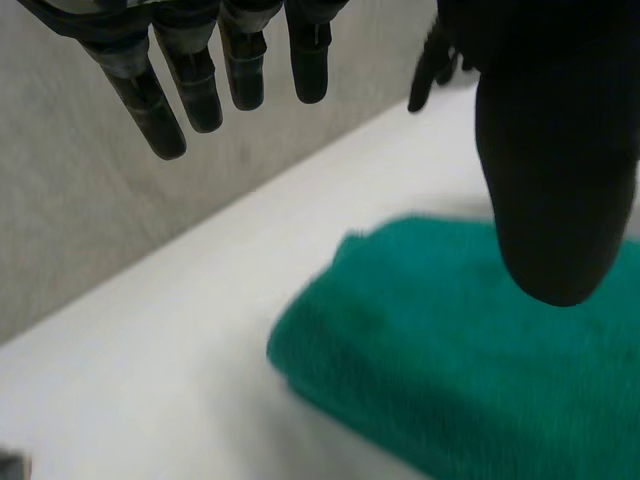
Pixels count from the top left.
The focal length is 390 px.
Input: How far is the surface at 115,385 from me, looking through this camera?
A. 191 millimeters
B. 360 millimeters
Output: B
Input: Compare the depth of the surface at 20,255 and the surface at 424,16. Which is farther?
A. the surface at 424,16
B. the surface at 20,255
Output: A
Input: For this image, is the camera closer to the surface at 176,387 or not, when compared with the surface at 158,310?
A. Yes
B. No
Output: A
